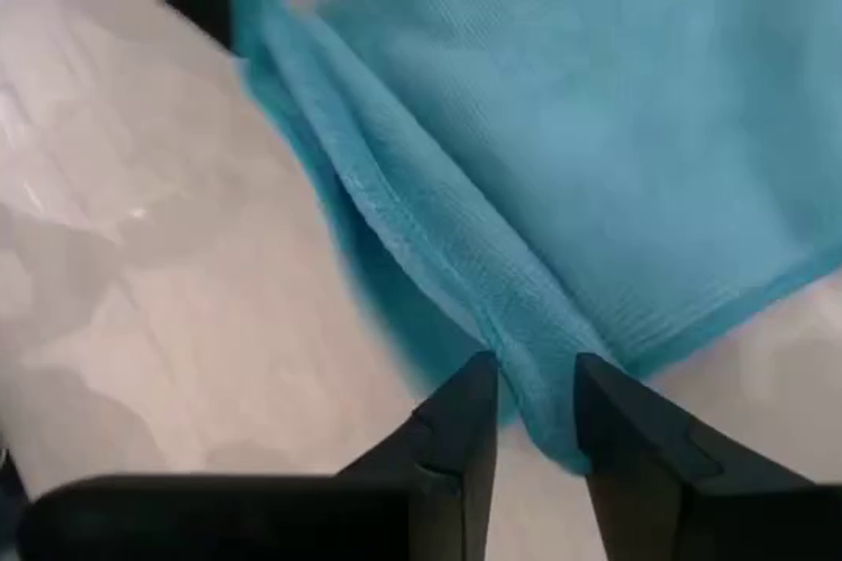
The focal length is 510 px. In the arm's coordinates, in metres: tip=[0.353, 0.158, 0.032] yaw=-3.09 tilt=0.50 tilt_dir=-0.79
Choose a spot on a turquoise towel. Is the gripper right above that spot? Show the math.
Turquoise towel: pixel (616, 162)
Spot straight below the gripper: (559, 358)
Offset right in the picture ≈ 0.012 m
Offset up in the picture ≈ 0.052 m
Picture right, in the arm's axes = (cos(yaw), sin(yaw)) = (cos(-3.09), sin(-3.09)) = (-0.999, -0.052)
Picture up, in the arm's axes = (-sin(yaw), cos(yaw)) = (0.052, -0.999)
Move = offset right · picture right + offset up · picture up = 0.012 · (-0.999, -0.052) + 0.052 · (0.052, -0.999) = (-0.009, -0.053) m
Target = tip + move = (0.353, 0.158) + (-0.009, -0.053) = (0.344, 0.105) m
Distance to move = √((-0.009)² + (-0.053)²) = 0.054 m
Lined up (within 0.02 m)? 0.054 ≥ 0.02, so no
